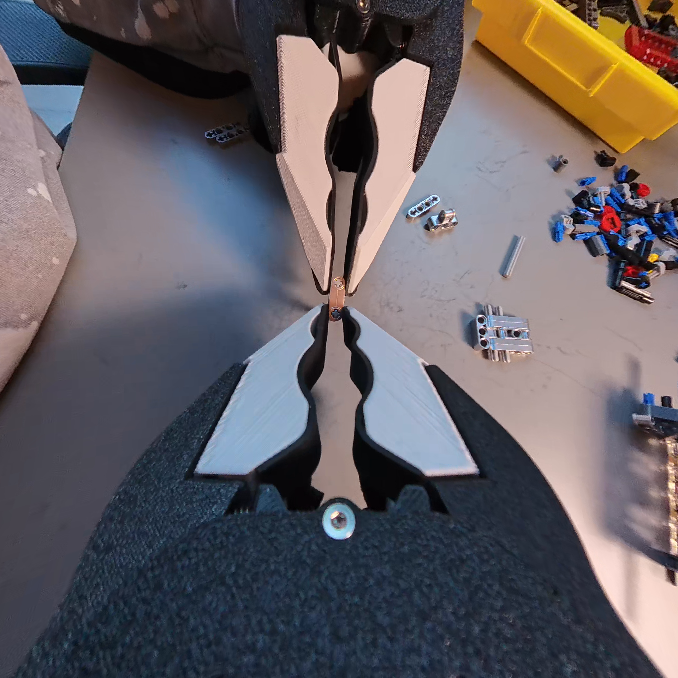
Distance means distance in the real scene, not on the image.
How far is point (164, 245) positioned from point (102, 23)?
178mm

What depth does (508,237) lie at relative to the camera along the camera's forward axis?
0.726 ft

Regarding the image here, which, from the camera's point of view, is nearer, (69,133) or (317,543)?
(317,543)

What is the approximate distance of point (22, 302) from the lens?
153 mm

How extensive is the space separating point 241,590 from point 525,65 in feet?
1.36

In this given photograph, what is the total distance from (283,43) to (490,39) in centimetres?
29.3

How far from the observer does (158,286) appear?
180 millimetres

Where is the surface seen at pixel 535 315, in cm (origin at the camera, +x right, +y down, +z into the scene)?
(14.0, -1.7, 20.3)

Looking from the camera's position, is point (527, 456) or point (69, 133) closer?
point (527, 456)

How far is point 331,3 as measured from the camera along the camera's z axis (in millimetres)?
109

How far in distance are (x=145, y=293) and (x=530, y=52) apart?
0.38m

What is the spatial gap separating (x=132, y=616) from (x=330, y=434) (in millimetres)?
128

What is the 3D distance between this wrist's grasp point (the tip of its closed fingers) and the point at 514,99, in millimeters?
296

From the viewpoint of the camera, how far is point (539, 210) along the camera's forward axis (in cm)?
23.3

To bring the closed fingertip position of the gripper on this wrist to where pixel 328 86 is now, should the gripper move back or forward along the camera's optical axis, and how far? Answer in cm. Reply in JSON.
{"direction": "back", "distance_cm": 3.5}

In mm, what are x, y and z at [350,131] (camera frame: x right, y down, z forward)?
(6, -112, 153)

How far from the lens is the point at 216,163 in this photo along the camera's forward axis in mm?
212

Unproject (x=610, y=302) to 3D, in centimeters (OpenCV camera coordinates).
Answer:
(20.3, -2.7, 21.3)

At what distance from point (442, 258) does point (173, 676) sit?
0.22 m

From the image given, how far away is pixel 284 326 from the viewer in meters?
0.18

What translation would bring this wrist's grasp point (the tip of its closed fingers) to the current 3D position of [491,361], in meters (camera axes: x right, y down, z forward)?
(0.102, 0.029, 0.037)

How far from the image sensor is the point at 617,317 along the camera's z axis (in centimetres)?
21.0

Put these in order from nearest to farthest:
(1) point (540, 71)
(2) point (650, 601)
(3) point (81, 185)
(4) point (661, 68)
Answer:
(2) point (650, 601) → (3) point (81, 185) → (1) point (540, 71) → (4) point (661, 68)

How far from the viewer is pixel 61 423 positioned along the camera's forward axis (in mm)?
152

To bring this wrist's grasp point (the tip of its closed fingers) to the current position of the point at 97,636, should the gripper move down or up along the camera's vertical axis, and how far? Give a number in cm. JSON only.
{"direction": "down", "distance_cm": 5.5}

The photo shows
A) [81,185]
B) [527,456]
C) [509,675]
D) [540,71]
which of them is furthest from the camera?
[540,71]
